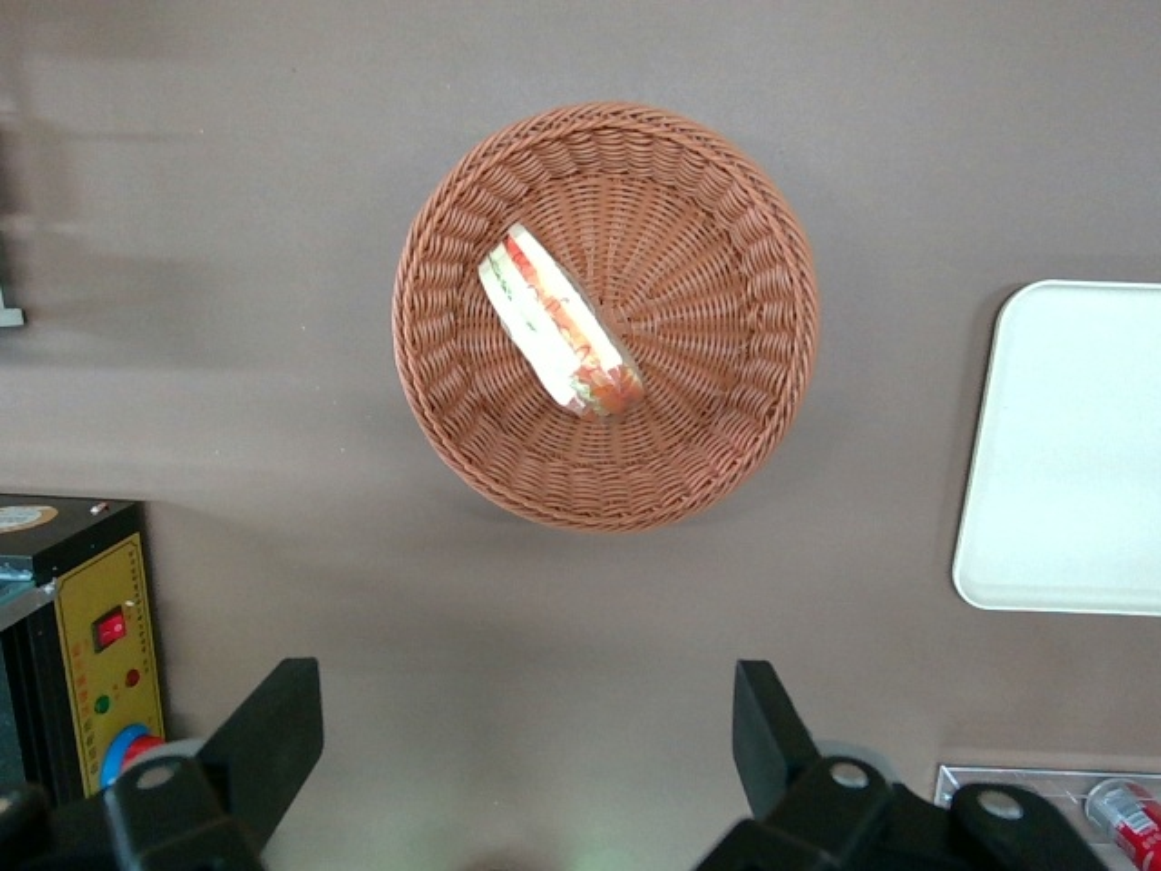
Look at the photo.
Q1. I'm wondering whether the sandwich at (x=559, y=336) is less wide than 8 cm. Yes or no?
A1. yes

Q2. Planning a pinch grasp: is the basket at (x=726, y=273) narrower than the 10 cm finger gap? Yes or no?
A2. no

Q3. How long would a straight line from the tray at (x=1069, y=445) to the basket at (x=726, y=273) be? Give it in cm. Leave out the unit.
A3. 30.8

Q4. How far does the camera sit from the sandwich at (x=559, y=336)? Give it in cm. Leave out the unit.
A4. 43.3

